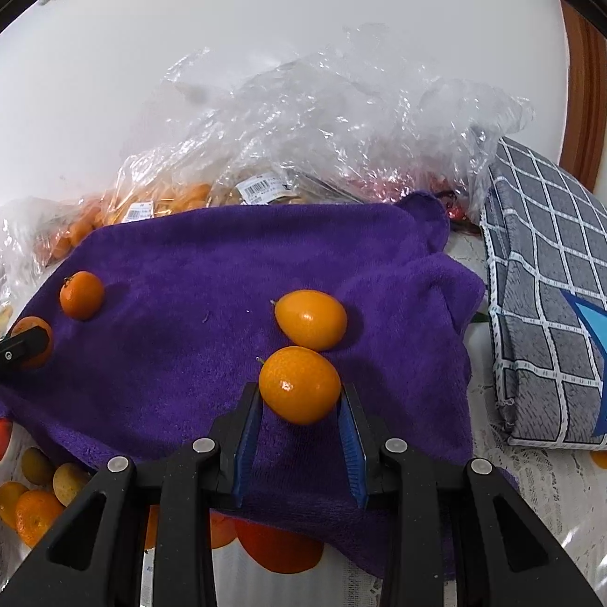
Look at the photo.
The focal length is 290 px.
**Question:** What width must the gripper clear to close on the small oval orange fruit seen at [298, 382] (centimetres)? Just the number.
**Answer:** 3.2

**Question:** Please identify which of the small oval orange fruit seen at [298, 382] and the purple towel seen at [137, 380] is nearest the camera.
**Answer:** small oval orange fruit

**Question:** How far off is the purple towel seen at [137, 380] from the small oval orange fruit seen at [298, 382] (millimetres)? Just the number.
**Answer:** 113

